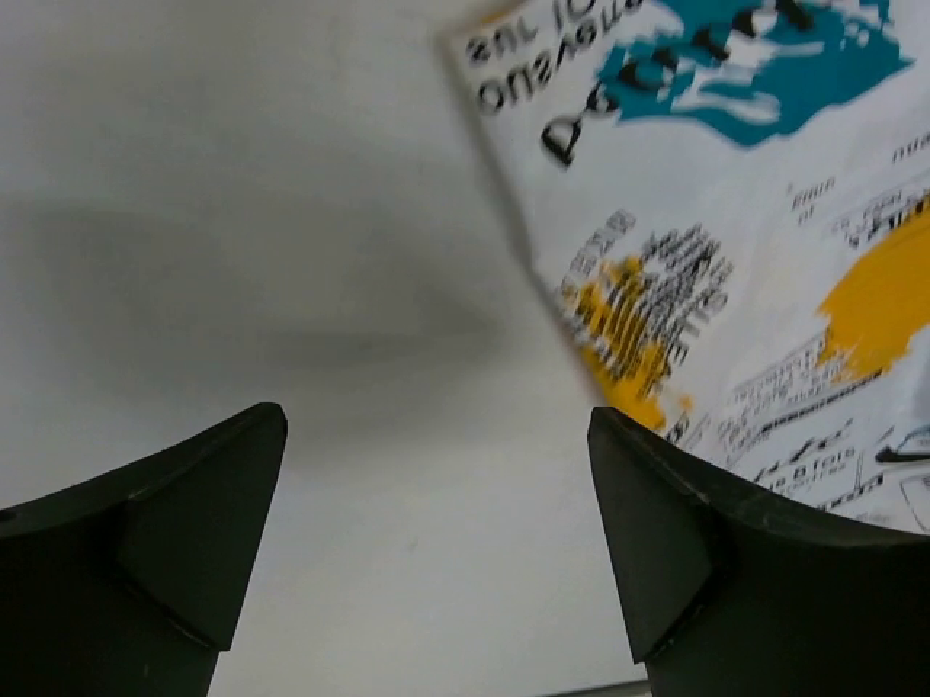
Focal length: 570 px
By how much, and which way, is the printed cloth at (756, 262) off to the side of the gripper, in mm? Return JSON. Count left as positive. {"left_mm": -109}
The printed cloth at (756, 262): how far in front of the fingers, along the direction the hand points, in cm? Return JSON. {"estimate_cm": 6.9}
